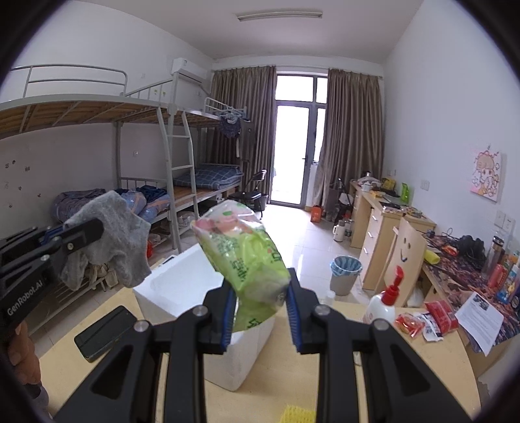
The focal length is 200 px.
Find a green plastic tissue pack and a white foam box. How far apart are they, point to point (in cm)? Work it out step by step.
Green plastic tissue pack: at (235, 243), depth ≈ 10.5 cm
White foam box: at (175, 287), depth ≈ 30.1 cm
Gap in the image plane ≈ 16.1 cm
Depth gap = 30.1 - 10.5 = 19.6 cm
Total distance = √(gap in the image plane² + depth gap²) = √(16.1² + 19.6²) = 25.4 cm
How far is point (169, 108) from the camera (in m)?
1.49
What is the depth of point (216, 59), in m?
3.11
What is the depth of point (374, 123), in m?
2.71
